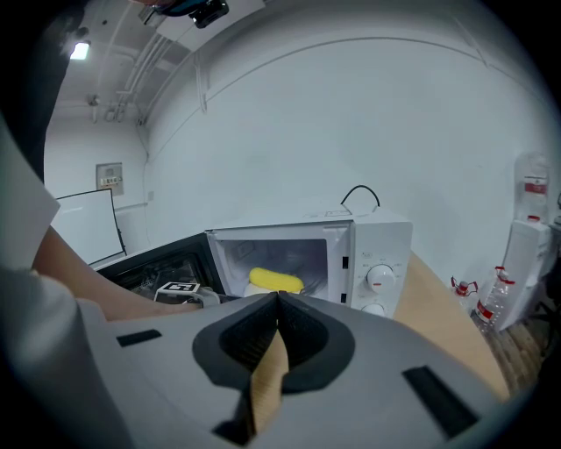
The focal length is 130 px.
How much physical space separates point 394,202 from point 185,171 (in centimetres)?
166.3

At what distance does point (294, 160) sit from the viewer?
27.40 inches

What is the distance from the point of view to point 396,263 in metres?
0.137

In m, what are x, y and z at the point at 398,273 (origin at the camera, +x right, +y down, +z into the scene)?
(0.160, 0.066, 0.138)

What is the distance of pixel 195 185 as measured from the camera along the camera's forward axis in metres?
1.061

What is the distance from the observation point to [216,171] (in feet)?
3.047

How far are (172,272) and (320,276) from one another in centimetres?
38.1

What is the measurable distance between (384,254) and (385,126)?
74.0cm

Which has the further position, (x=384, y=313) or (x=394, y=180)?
(x=394, y=180)

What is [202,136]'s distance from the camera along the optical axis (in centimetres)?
91.9

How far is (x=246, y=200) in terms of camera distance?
874 millimetres

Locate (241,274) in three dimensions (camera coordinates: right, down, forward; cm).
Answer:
(-12.4, 16.2, 39.8)

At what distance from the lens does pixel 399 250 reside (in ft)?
0.437

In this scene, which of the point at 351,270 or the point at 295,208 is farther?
the point at 295,208

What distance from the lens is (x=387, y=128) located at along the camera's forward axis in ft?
1.538

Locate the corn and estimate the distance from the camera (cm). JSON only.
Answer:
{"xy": [274, 281], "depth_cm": 32.1}

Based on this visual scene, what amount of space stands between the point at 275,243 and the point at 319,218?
1.153 ft

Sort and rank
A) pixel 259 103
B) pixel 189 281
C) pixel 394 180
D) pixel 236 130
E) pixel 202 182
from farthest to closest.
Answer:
pixel 202 182
pixel 236 130
pixel 259 103
pixel 394 180
pixel 189 281
